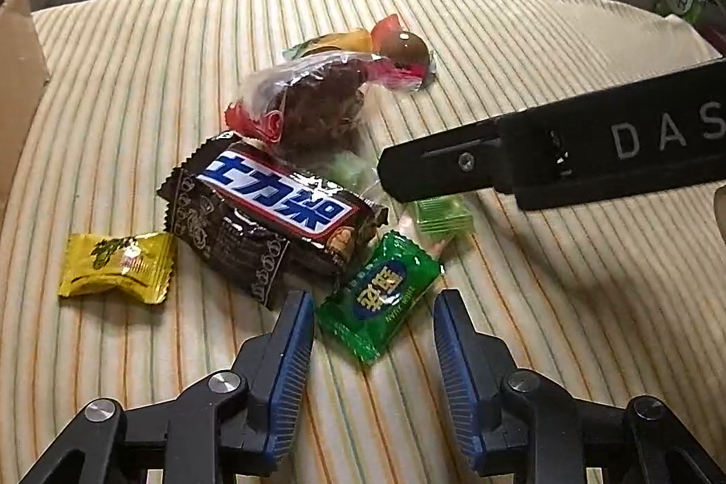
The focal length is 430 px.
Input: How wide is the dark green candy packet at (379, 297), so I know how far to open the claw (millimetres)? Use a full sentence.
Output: The physical width of the dark green candy packet at (379, 297) comes out to 22 mm.
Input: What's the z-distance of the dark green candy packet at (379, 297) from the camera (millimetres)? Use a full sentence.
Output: Along the camera's viewing axis, the dark green candy packet at (379, 297) is 136 mm out.
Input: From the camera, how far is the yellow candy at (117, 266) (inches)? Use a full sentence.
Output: The range from the camera to the yellow candy at (117, 266) is 4.8 in.
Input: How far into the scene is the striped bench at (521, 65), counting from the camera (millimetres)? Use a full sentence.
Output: The striped bench at (521, 65) appears at a camera distance of 250 mm.
